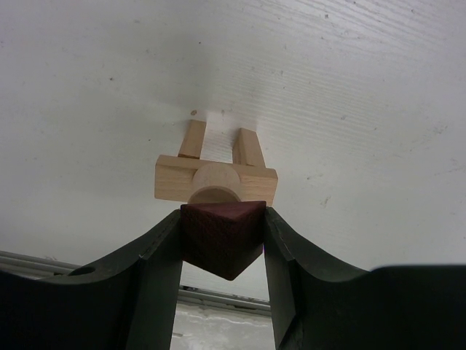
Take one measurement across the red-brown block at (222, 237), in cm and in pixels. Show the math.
Actual span ≈ 3.4 cm
Edge pixels: (222, 203), (224, 278)
Apparent span = √((224 − 222)² + (278 − 203)²) = 75 px
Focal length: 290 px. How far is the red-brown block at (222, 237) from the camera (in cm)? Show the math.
Distance from the camera = focal length × actual span / apparent span = 290 × 3.4 / 75 = 13.1 cm
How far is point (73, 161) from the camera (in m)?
0.26
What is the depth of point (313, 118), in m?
0.25
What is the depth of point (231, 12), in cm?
21.0
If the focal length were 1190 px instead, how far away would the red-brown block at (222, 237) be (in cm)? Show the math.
Distance from the camera = focal length × actual span / apparent span = 1190 × 3.4 / 75 = 53.9 cm
